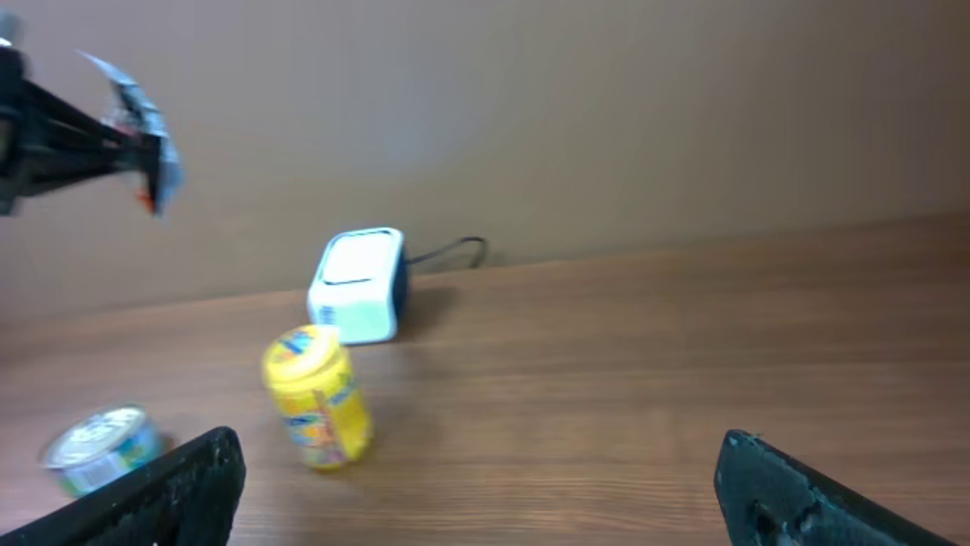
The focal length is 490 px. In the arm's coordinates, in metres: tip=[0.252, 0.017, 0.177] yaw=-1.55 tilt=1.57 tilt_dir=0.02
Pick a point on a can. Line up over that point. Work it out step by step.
Can: at (308, 372)
Spot straight below the gripper: below the picture
Gap right in the picture ≈ -0.138 m
Gap up in the picture ≈ 0.198 m
Picture right, in the arm's axes = (cos(yaw), sin(yaw)) = (cos(-1.55), sin(-1.55)) = (0.021, -1.000)
Picture up, in the arm's axes = (-sin(yaw), cos(yaw)) = (1.000, 0.021)
Move = gap right · picture right + gap up · picture up = -0.138 · (0.021, -1.000) + 0.198 · (1.000, 0.021) = (0.195, 0.142) m
Target = tip + move = (0.252, 0.017) + (0.195, 0.142) = (0.447, 0.159) m
Distance to move = √(0.195² + 0.142²) = 0.241 m
Lined up already (within 0.02 m)? 0.241 ≥ 0.02, so no
